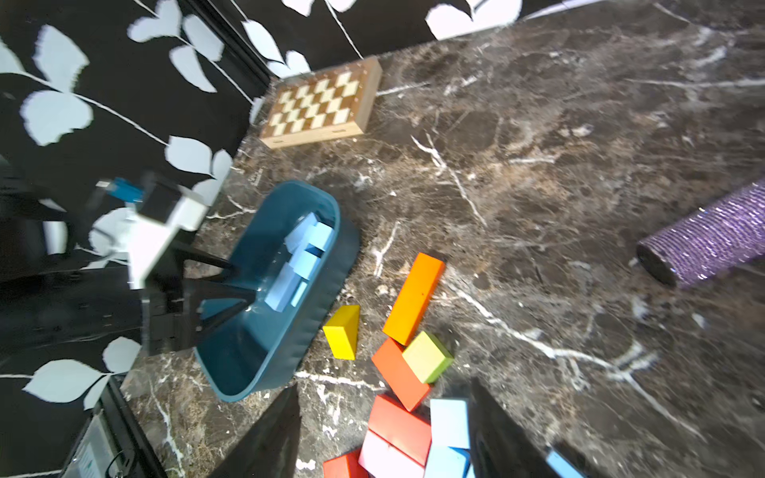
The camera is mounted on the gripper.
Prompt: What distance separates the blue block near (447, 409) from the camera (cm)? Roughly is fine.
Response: 22 cm

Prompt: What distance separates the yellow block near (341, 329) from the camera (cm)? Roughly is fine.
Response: 29 cm

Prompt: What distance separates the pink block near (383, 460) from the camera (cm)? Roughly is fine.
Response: 24 cm

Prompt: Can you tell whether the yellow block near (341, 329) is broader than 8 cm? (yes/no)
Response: no

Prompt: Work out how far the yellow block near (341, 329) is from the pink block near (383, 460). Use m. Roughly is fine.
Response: 0.12 m

